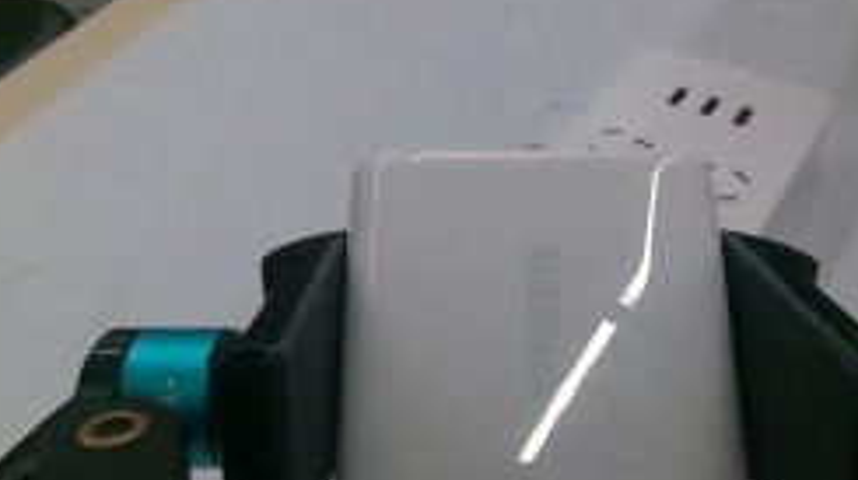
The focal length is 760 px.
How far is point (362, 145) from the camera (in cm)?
36.1
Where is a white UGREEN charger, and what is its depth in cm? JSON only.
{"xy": [541, 422], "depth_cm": 9.0}
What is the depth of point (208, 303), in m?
0.305
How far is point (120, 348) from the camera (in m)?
0.085
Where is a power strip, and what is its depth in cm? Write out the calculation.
Position in the image: (688, 106)
Opposite edges: (611, 85), (795, 172)
Size in pixels = √((795 - 611)² + (172 - 85)²) = 204 px
Actual size ≈ 8.4 cm
Depth = focal length · actual size / size in pixels = 760 · 8.4 / 204 = 31.3 cm
